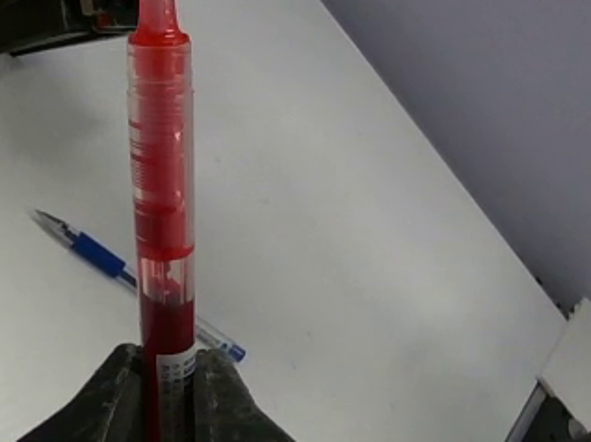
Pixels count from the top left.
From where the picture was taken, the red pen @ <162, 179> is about 4.3 inches away.
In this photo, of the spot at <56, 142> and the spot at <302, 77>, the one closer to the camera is the spot at <56, 142>.
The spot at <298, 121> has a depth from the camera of 23.5 inches.
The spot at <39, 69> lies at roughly 16.8 inches from the camera.
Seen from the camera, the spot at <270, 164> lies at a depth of 21.2 inches.
